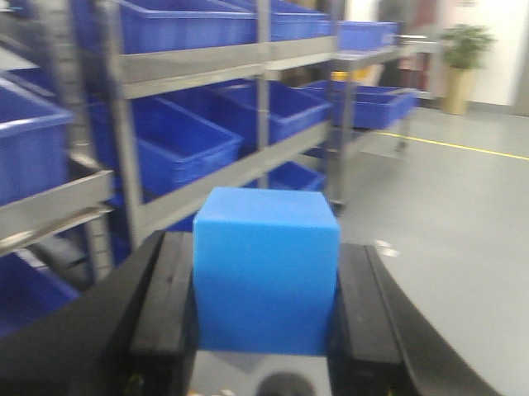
<question>How much is the width of the blue block at pixel x=267, y=243?
(A) 10 centimetres (B) 6 centimetres (C) 18 centimetres (D) 3 centimetres</question>
<answer>(D) 3 centimetres</answer>
<question>Tell me the distance from the camera to the blue block at pixel x=267, y=243.
(A) 20 centimetres (B) 9 centimetres (C) 42 centimetres (D) 4 centimetres</question>
<answer>(B) 9 centimetres</answer>
